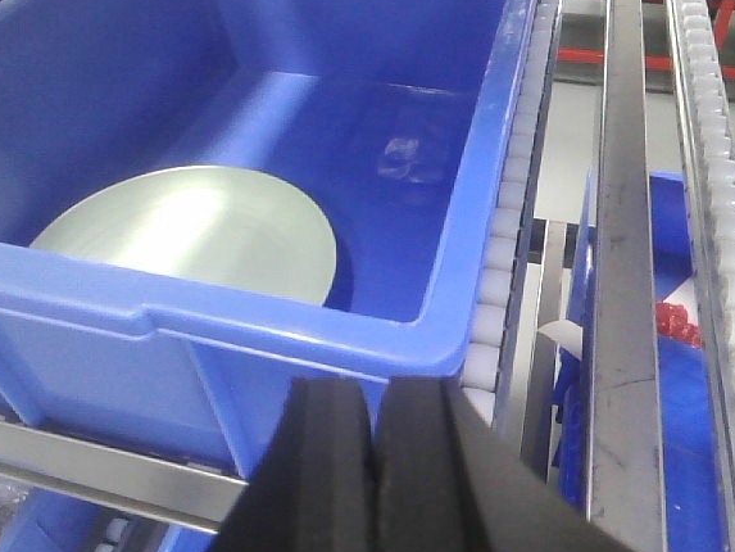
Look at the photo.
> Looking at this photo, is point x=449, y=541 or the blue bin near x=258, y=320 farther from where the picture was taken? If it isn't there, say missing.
blue bin near x=258, y=320
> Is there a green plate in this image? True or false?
True
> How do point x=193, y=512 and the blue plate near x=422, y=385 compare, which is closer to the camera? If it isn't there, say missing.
missing
